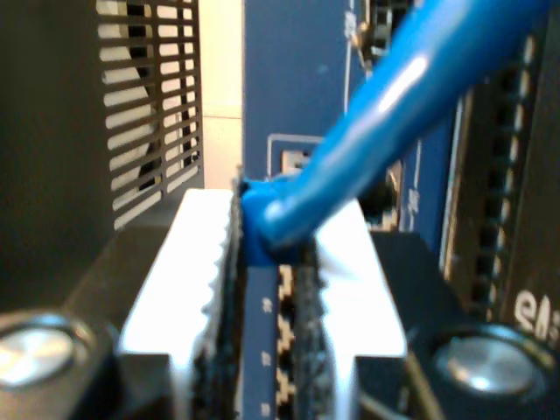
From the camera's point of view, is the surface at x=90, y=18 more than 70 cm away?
No

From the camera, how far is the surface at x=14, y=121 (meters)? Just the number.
0.278

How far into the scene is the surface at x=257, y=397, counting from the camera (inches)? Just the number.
5.6

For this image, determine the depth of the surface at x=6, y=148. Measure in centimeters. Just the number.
27.6

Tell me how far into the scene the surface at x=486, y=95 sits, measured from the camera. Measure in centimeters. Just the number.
9.9

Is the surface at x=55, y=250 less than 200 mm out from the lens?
No

